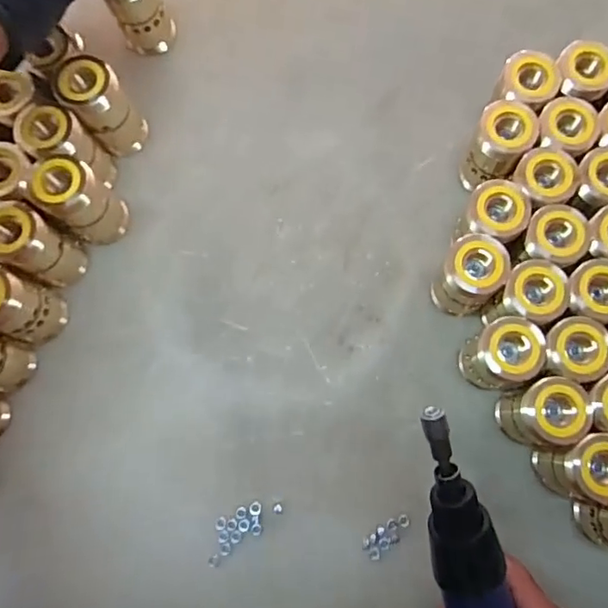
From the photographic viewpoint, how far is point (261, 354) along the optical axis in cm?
40.9

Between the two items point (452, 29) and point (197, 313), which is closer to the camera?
point (197, 313)

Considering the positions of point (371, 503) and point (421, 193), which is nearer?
point (371, 503)

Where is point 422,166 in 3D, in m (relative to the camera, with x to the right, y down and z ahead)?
(0.099, -0.114, 0.442)

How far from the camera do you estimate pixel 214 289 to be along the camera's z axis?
0.419 m

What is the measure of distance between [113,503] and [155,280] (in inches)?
6.47

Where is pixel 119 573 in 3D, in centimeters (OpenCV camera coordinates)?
(-12.6, 18.6, 37.9)

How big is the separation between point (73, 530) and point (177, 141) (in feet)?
1.012

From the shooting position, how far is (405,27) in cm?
45.9

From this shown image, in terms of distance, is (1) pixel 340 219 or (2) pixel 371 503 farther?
(1) pixel 340 219

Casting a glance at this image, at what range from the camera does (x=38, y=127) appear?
39.5 cm

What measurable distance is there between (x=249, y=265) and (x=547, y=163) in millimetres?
228

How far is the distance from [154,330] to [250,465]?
0.123 m

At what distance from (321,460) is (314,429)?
0.074ft

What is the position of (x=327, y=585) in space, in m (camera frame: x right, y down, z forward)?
(0.017, 0.193, 0.363)

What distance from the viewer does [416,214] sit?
1.415 ft

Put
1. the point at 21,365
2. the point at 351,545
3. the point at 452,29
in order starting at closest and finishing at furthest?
the point at 351,545 < the point at 21,365 < the point at 452,29

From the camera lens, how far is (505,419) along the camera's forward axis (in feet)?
1.215

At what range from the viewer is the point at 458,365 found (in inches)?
15.48

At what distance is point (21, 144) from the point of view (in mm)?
389

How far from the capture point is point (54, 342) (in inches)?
16.92

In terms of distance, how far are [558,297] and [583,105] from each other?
138 millimetres

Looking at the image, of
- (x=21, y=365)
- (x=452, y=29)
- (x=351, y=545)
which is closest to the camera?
(x=351, y=545)
